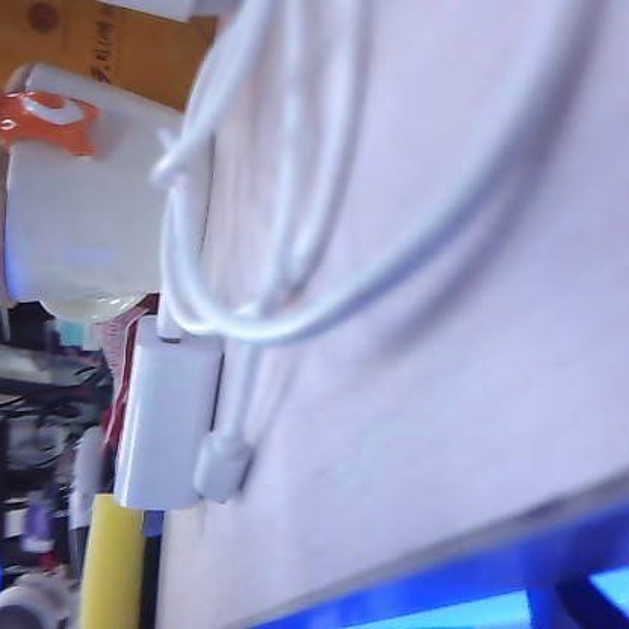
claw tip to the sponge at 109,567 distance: 245 millimeters
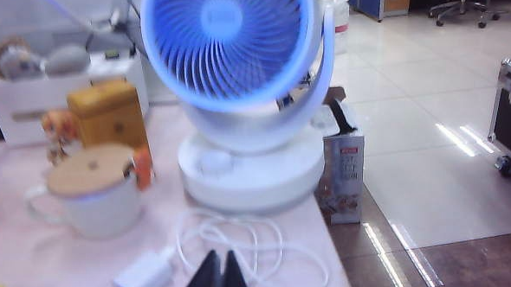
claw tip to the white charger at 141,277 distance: 343 millimeters
